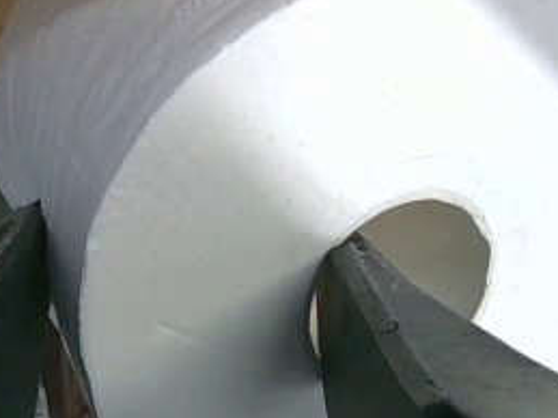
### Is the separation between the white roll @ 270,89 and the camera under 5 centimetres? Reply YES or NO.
NO.

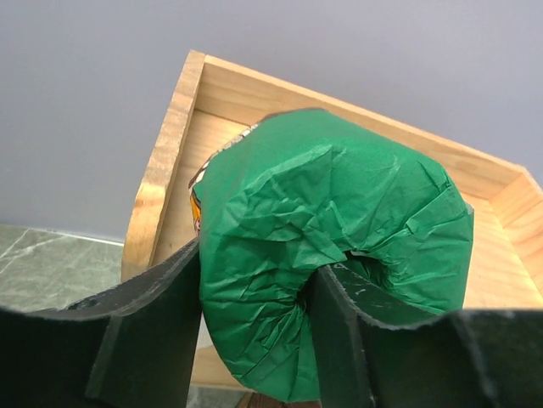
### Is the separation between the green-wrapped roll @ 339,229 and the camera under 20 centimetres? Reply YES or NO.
YES.

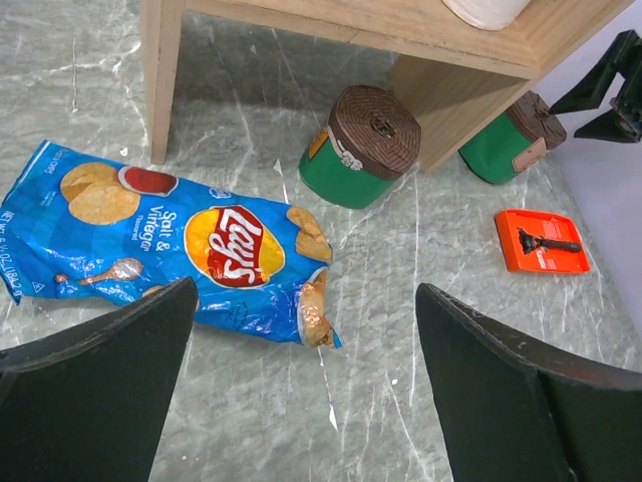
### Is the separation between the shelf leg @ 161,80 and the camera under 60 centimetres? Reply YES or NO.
YES.

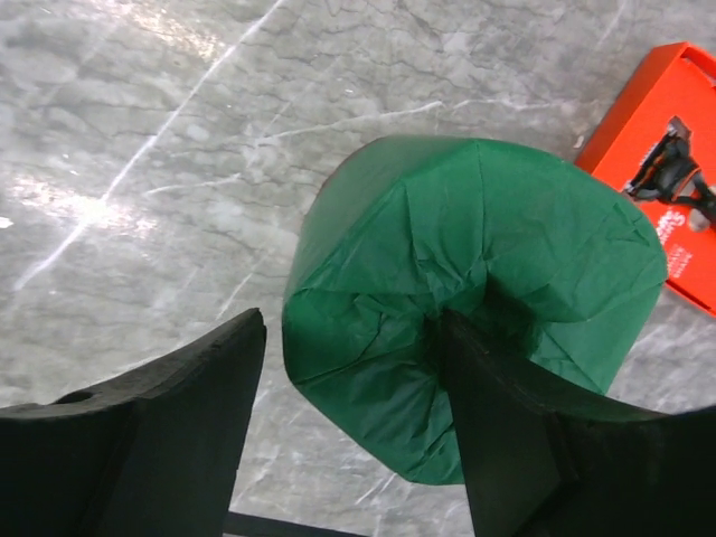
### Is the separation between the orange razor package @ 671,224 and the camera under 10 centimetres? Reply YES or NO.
NO.

